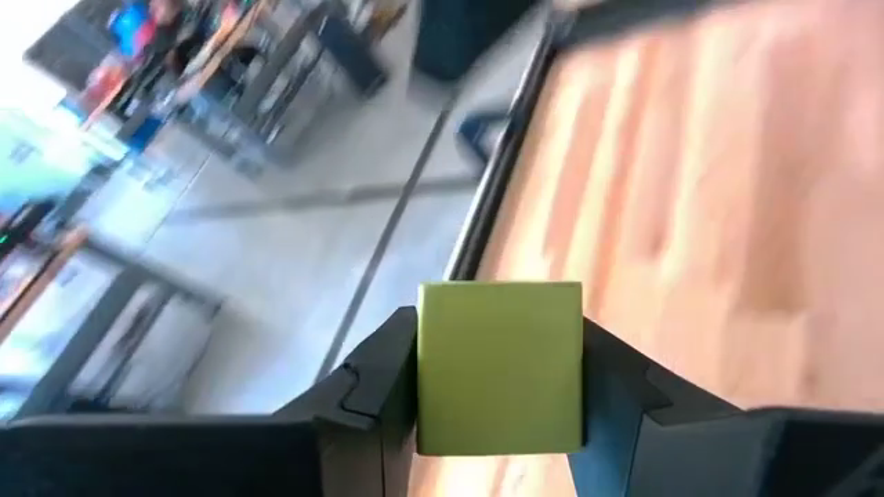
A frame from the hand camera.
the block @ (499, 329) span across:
2.9 cm
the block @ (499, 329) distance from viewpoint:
7.7 cm
